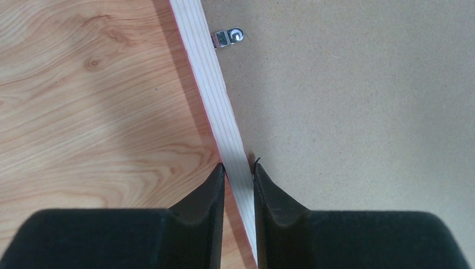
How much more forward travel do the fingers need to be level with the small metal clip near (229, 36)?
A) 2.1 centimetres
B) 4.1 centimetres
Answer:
B
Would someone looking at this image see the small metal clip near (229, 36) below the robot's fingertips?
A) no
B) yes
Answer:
A
